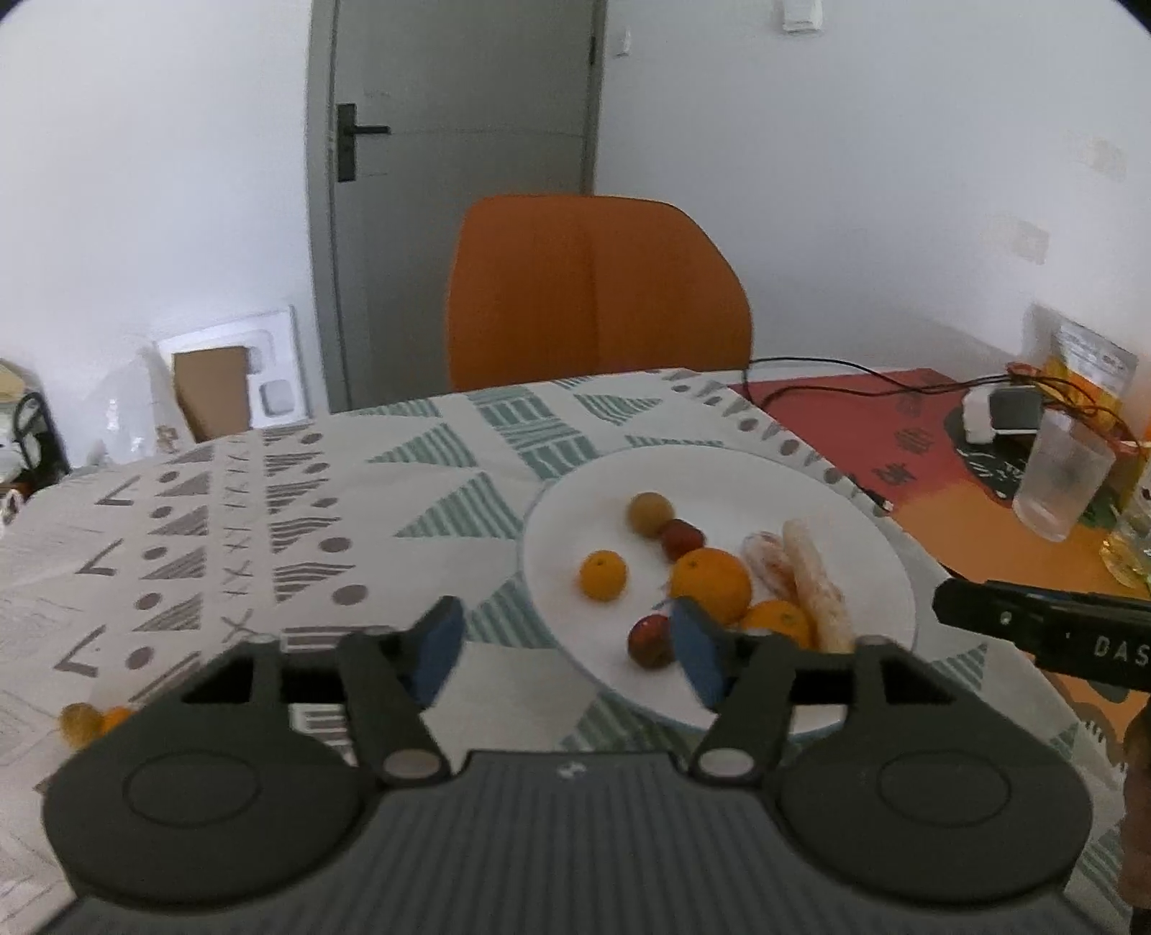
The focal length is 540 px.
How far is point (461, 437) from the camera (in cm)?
40.1
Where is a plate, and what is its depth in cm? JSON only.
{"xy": [725, 491], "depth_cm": 32.9}
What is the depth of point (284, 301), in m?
1.355
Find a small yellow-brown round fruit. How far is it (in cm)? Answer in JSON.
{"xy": [649, 511], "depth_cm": 30.7}
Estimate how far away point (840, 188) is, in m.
0.796
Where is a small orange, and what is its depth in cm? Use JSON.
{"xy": [709, 576], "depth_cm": 24.3}
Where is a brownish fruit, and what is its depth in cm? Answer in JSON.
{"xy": [649, 641], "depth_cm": 22.6}
